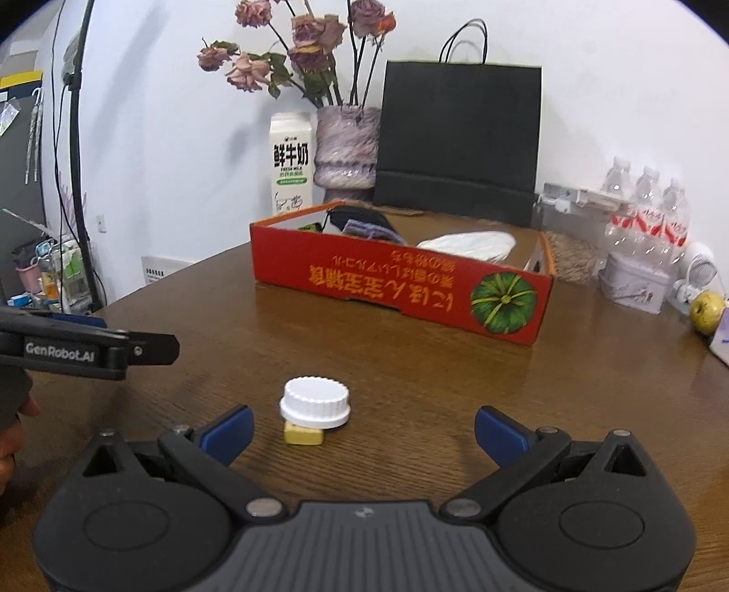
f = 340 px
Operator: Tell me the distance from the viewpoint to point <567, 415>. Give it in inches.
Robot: About 8.2 inches.
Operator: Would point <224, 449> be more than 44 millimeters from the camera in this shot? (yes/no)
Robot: yes
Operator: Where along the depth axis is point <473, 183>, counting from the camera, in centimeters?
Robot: 45.8 centimeters from the camera.
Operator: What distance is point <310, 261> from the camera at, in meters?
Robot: 0.351 meters, roughly.
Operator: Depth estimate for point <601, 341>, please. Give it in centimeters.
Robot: Around 30.3 centimeters.
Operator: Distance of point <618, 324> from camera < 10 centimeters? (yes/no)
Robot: no
